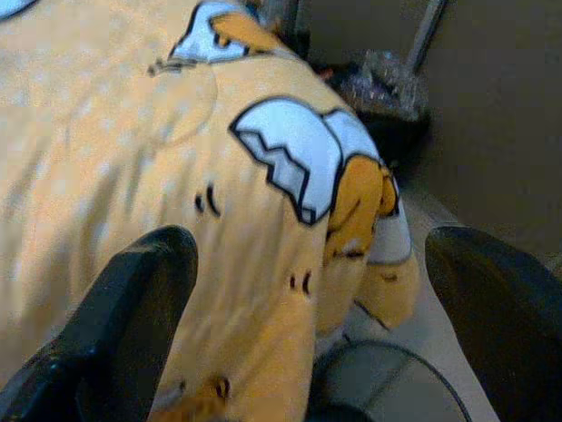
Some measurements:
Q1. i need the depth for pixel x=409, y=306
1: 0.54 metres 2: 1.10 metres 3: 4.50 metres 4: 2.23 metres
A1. 1: 0.54 metres

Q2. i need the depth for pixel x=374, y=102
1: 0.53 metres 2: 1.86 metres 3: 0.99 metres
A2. 3: 0.99 metres

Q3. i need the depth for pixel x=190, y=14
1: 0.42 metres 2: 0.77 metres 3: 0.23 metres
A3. 1: 0.42 metres

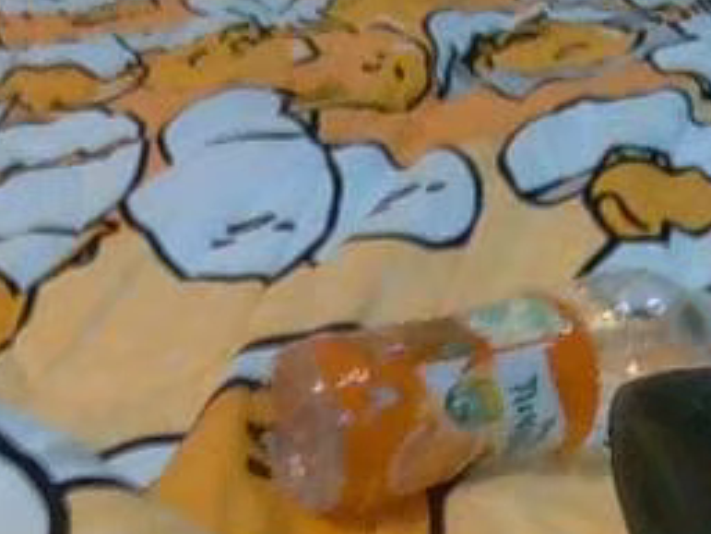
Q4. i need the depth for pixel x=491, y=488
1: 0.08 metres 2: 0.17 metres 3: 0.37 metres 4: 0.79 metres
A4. 3: 0.37 metres

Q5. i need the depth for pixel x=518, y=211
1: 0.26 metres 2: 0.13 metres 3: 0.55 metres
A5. 3: 0.55 metres

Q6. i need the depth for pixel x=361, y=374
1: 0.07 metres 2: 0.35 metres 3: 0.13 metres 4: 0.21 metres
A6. 2: 0.35 metres

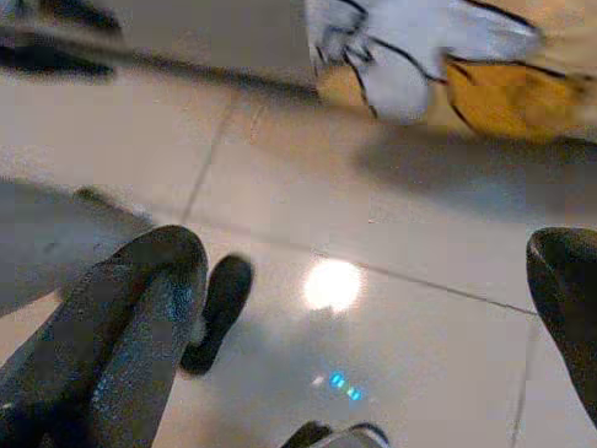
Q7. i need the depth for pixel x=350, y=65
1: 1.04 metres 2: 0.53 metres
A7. 2: 0.53 metres

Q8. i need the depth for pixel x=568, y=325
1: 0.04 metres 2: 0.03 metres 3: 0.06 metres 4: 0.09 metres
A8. 4: 0.09 metres

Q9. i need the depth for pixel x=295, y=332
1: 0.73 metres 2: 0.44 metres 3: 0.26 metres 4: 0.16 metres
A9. 1: 0.73 metres

